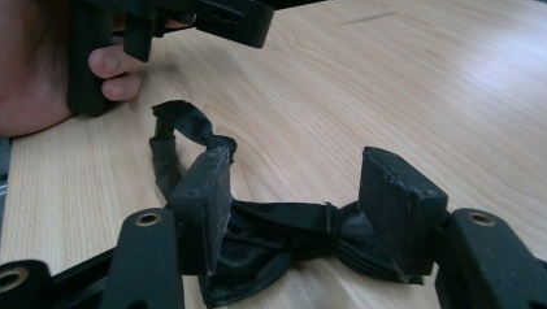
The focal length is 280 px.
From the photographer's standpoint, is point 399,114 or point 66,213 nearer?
point 66,213

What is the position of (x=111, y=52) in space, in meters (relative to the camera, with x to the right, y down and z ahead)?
(-0.108, -0.068, 0.187)

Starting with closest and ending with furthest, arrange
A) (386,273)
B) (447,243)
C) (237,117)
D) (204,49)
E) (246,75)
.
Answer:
(447,243), (386,273), (237,117), (246,75), (204,49)

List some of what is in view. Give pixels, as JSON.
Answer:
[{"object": "black bow tie", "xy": [285, 235]}]

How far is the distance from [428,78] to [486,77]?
0.052m

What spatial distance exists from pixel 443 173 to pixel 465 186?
0.043ft

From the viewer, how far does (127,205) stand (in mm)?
152

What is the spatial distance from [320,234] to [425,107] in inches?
5.85

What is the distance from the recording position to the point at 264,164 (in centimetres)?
17.2

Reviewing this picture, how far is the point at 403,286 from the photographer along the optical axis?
0.123m

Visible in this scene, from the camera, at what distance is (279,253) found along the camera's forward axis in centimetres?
12.6

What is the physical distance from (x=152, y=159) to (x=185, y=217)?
0.389ft

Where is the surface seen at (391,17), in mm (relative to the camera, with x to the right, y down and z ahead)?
(141, -164, 335)

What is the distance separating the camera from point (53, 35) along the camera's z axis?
0.188m

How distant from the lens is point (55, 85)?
193 mm

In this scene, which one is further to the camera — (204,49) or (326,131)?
(204,49)

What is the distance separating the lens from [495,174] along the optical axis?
0.167 meters

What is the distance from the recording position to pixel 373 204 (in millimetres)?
90
